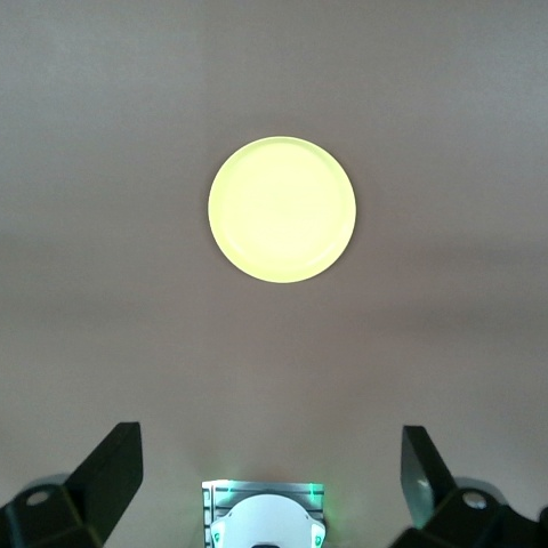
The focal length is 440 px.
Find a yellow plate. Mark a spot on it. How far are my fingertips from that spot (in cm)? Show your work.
Where the fingertips would meet: at (276, 436), depth ≈ 16.4 cm
Yellow plate: at (281, 196), depth ≈ 56.1 cm
Ahead = object depth - fingertip depth = 56.1 - 16.4 = 39.7 cm
Right of the fingertips ≈ -2.0 cm
Down from the fingertips ≈ -16.0 cm
Distance = √(ahead² + right² + down²) = √(39.7² + (-2.0)² + (-16.0)²) = 42.8 cm
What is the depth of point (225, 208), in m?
0.560
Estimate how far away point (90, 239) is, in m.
0.578
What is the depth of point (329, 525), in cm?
73.0
